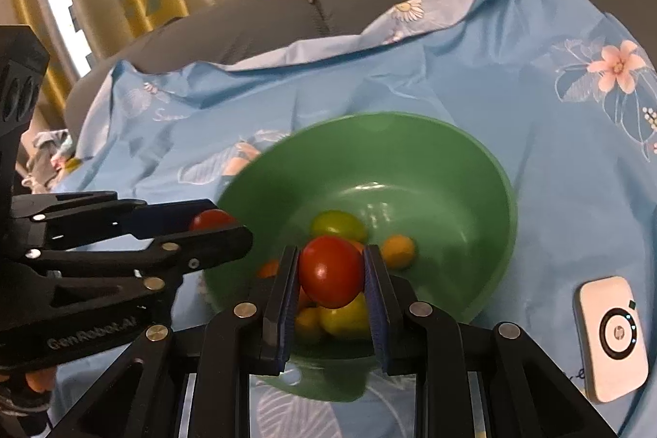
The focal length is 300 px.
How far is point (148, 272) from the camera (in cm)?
8.9
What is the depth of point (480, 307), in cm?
11.2
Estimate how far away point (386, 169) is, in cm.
26.8
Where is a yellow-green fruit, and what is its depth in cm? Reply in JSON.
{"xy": [307, 319], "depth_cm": 18.2}
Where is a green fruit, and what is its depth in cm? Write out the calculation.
Position in the image: (331, 221)
Edge pixels: (312, 221), (365, 228)
Size in the image = sqrt((365 - 312)^2 + (228 - 221)^2) = 53 px
Physical size ≈ 4.4 cm
Depth = focal length * physical size / size in the image = 300 * 4.4 / 53 = 24.9 cm
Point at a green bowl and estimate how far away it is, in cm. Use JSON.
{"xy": [414, 176], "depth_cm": 25.5}
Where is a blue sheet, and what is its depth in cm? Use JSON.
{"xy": [516, 60], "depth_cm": 43.2}
